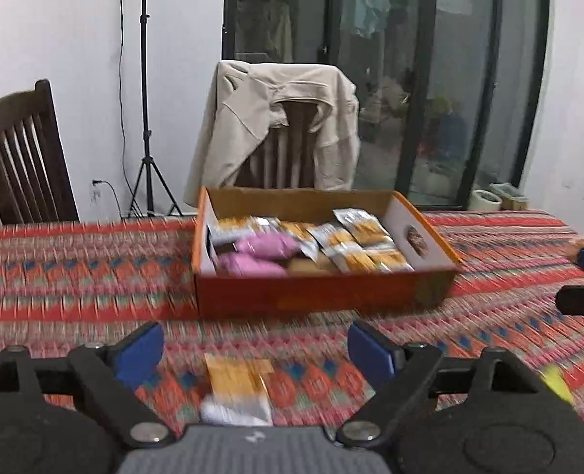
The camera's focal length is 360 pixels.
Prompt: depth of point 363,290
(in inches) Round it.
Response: Looks like 16 inches.

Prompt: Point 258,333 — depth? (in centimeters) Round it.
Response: Somewhere near 39 centimeters.

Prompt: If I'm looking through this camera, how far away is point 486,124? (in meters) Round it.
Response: I'd say 2.18 meters.

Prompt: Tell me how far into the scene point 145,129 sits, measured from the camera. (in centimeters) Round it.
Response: 155 centimeters or so.

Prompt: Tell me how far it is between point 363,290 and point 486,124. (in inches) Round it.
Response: Around 92 inches, point to point.

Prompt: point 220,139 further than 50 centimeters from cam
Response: yes

